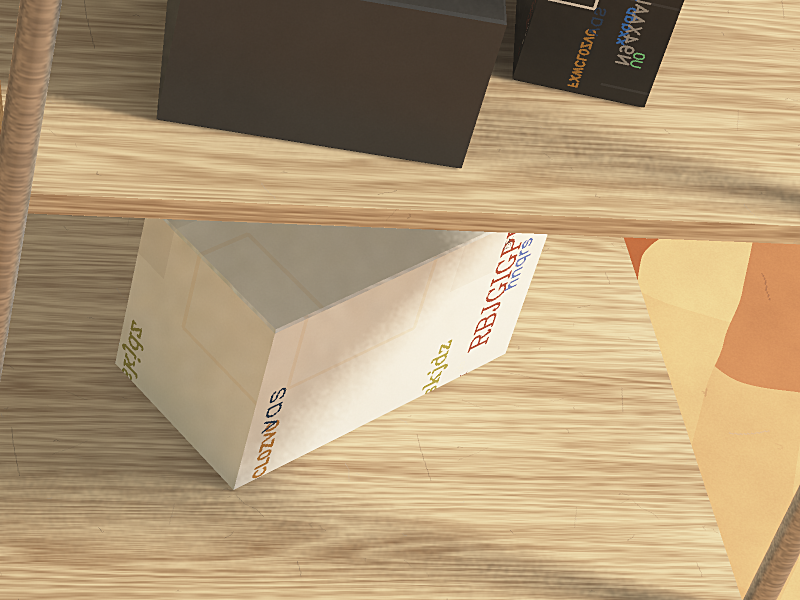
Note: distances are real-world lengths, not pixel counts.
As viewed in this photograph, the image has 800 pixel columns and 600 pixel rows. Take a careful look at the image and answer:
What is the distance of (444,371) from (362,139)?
0.709ft

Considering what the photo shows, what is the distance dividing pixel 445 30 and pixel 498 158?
0.182ft

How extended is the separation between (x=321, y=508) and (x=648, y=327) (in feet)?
0.55

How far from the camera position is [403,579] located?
0.86 meters

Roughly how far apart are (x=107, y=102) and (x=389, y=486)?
224mm

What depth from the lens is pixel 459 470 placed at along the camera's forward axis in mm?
900

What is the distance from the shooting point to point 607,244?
39.43 inches

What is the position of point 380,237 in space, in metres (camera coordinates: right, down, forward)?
(-0.006, -0.021, 0.859)

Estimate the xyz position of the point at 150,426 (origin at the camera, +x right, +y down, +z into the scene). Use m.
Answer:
(-0.085, 0.043, 0.883)

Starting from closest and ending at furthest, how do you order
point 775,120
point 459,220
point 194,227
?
point 459,220, point 775,120, point 194,227

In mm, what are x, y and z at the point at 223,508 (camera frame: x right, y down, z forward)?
(-59, 70, 864)

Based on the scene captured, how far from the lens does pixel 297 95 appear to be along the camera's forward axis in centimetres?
70.6

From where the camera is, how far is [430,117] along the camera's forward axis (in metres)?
0.71

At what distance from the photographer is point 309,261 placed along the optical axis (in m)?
0.84

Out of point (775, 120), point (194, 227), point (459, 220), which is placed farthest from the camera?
point (194, 227)

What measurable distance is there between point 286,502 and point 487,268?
0.348 ft

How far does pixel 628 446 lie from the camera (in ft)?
3.04

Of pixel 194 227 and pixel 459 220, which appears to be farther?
pixel 194 227

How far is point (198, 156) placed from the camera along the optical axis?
0.70 m

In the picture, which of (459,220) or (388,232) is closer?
(459,220)

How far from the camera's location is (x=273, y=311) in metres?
0.82

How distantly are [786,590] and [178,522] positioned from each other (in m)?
0.22
